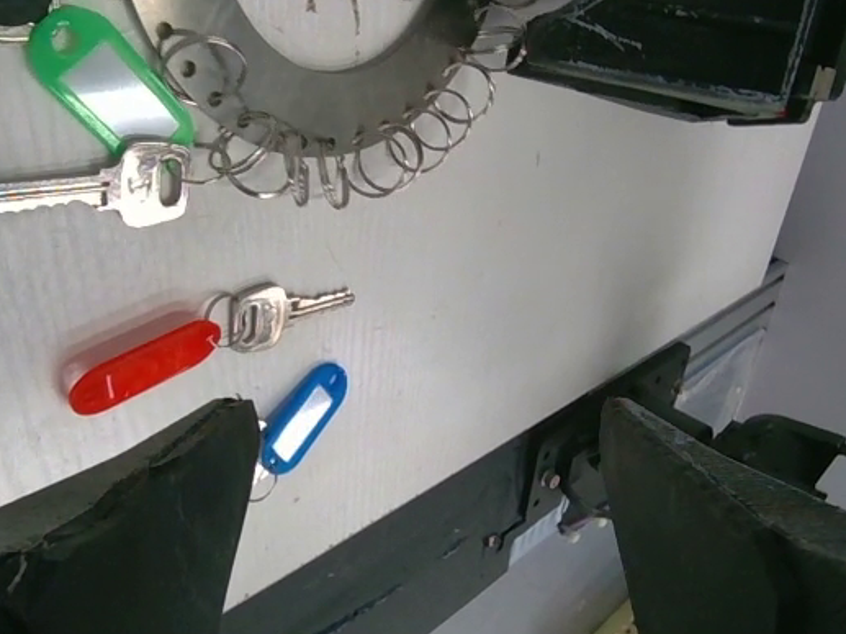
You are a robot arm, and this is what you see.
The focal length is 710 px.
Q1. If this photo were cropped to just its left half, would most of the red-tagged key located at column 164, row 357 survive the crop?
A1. Yes

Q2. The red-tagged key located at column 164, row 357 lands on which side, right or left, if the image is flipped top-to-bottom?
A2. Left

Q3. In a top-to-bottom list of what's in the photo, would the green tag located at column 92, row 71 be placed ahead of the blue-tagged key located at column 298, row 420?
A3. Yes

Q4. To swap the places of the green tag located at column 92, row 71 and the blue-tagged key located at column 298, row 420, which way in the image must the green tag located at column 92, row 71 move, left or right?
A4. Right

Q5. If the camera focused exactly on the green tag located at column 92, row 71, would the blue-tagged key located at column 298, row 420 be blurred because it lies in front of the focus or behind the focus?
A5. Behind the focus

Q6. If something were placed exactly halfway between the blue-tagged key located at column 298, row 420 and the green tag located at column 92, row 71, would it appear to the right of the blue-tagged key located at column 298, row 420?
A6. No

